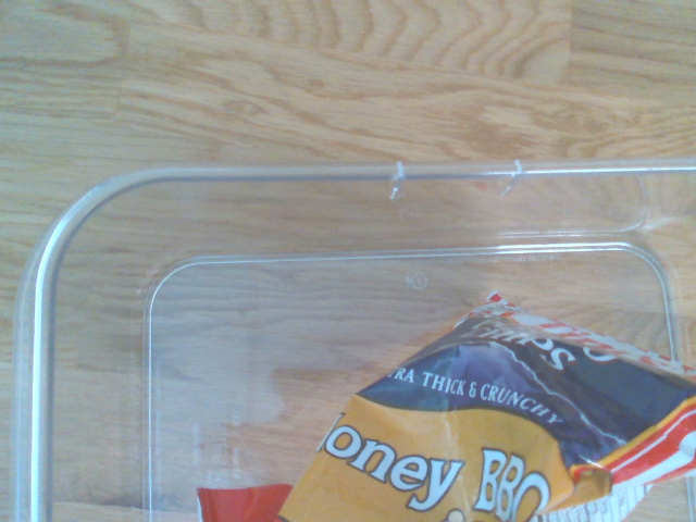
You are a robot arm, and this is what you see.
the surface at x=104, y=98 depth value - 28.8cm.
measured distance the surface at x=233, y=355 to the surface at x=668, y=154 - 22.6cm.
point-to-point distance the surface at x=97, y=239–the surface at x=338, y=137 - 11.3cm.
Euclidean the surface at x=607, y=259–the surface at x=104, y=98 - 23.7cm.
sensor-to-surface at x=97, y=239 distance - 27.9cm.
